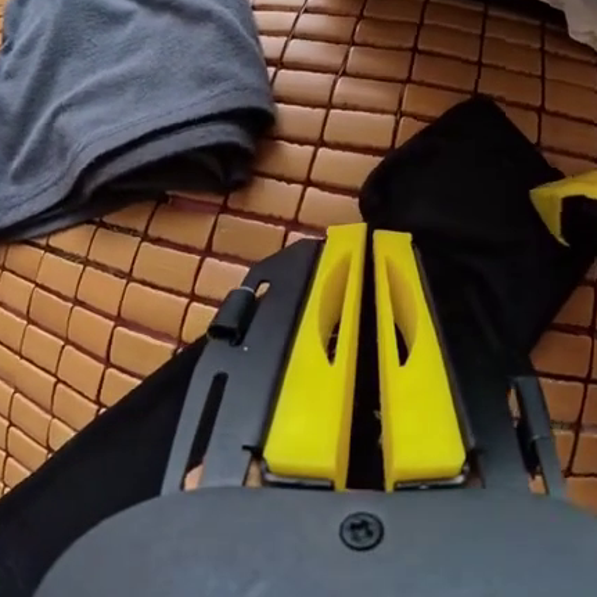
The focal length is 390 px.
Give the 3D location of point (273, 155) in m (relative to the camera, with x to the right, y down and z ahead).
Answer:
(-0.018, -0.093, 0.246)

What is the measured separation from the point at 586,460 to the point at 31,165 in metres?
0.455

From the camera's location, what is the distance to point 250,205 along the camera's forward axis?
0.247 metres

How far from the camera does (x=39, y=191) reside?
10.87 inches

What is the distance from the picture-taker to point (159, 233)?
0.849 feet

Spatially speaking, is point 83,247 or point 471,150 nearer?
point 471,150

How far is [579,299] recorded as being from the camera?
7.75 inches

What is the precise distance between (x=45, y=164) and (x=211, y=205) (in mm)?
159

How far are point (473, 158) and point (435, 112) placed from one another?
0.137 feet

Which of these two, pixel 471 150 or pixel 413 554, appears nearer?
pixel 413 554

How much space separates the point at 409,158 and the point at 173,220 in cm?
16.1

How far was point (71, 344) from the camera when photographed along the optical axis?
26.9 cm

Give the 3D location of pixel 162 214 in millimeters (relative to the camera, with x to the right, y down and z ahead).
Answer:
(-95, -55, 260)

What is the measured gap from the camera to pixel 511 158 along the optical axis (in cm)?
20.6

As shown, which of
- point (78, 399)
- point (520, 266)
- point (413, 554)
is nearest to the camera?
point (413, 554)

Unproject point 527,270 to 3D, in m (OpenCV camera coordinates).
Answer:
(0.131, -0.012, 0.199)

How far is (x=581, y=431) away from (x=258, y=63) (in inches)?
12.60

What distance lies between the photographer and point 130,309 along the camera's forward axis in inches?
10.18

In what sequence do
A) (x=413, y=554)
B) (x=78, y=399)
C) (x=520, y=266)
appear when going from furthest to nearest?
(x=78, y=399) → (x=520, y=266) → (x=413, y=554)

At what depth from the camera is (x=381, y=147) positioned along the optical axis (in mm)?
230

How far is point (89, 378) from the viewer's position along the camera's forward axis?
262 millimetres

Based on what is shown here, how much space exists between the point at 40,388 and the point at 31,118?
0.218 meters
